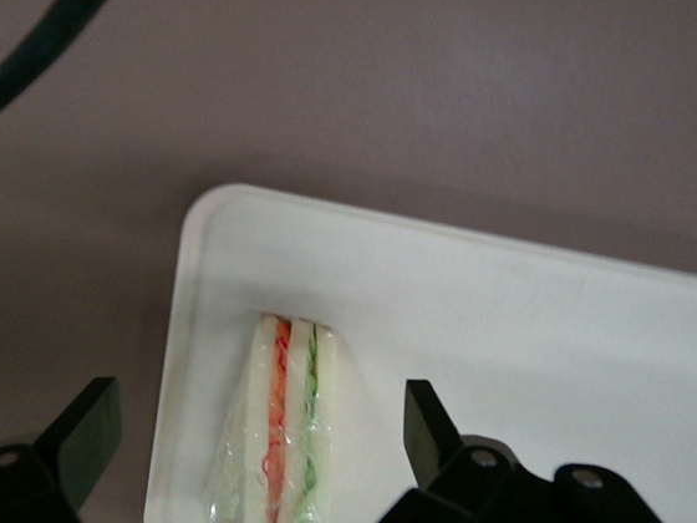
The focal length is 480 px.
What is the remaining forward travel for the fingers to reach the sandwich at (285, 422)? Approx. 8.5 cm.
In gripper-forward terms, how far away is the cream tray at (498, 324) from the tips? Approx. 11.7 cm.
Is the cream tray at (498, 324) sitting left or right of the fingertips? Right.
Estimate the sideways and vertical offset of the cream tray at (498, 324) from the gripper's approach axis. Right: 12.8 cm and down: 2.3 cm.
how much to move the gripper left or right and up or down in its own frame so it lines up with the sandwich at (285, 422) Right: 0.4 cm and down: 6.5 cm.
